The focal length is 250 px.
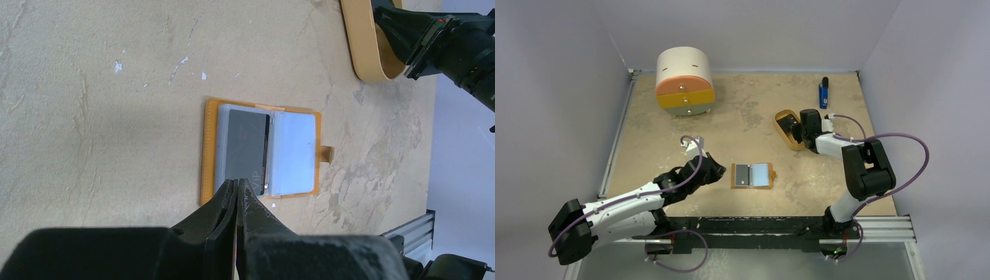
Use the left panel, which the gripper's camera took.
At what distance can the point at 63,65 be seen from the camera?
16.6 centimetres

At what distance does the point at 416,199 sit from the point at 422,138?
0.466 feet

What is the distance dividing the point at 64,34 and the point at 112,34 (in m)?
0.03

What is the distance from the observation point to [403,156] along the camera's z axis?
0.52 meters

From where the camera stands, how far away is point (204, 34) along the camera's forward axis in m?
0.23

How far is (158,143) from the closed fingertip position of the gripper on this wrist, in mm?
94

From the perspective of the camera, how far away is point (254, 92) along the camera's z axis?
0.872 feet

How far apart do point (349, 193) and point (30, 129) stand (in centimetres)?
39.0

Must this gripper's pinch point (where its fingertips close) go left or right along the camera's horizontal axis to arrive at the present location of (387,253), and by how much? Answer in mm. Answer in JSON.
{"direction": "right", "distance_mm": 25}

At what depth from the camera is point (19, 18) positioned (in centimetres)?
15.2

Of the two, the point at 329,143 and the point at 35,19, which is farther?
the point at 329,143

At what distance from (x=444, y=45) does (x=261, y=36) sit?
219 mm

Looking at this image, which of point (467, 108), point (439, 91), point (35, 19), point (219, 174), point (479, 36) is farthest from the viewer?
point (439, 91)

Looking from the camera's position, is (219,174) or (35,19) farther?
(219,174)

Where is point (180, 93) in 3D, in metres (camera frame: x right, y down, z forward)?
(-0.061, -0.042, 0.217)

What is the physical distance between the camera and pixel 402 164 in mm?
510

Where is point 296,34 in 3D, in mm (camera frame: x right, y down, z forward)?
(54, -129, 298)

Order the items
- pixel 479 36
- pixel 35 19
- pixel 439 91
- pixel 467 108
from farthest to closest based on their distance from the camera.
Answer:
pixel 439 91
pixel 467 108
pixel 479 36
pixel 35 19

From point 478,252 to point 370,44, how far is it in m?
0.57

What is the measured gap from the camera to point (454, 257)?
37.6 centimetres

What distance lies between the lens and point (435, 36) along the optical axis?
11.31 inches

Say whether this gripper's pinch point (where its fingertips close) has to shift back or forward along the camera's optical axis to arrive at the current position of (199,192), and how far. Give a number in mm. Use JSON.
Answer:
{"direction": "forward", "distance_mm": 86}

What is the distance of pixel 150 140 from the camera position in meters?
0.20

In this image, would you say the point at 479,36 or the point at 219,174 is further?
the point at 479,36

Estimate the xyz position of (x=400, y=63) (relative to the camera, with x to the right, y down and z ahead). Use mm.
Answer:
(235, -125, 392)

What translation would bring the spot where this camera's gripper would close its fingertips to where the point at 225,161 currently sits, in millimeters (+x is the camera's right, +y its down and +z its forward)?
(-16, -8, 84)

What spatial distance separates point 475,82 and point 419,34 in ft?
0.27
